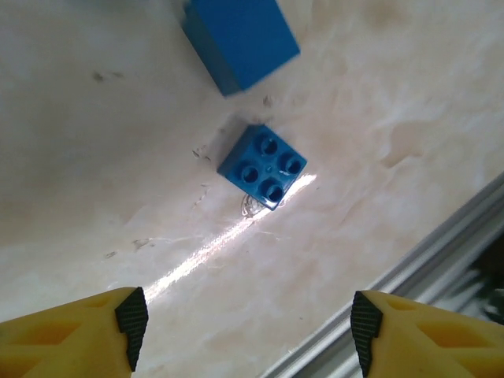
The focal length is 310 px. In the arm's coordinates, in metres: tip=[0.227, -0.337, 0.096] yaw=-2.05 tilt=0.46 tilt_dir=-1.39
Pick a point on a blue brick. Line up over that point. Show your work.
Blue brick: at (263, 165)
Where the gripper would land: (195, 231)
Error right in the picture ≈ 0.030 m
Error up in the picture ≈ 0.036 m
Picture right, in the arm's axes = (cos(yaw), sin(yaw)) = (cos(-2.05), sin(-2.05)) = (-0.461, -0.887)
Picture up, in the arm's axes = (-sin(yaw), cos(yaw)) = (0.887, -0.461)
Move = error right · picture right + error up · picture up = 0.030 · (-0.461, -0.887) + 0.036 · (0.887, -0.461) = (0.018, -0.043) m
Target = tip + move = (0.227, -0.337) + (0.018, -0.043) = (0.245, -0.380) m
Distance to move = √(0.018² + (-0.043)²) = 0.047 m
Already lined up (within 0.02 m)? 0.047 ≥ 0.02, so no
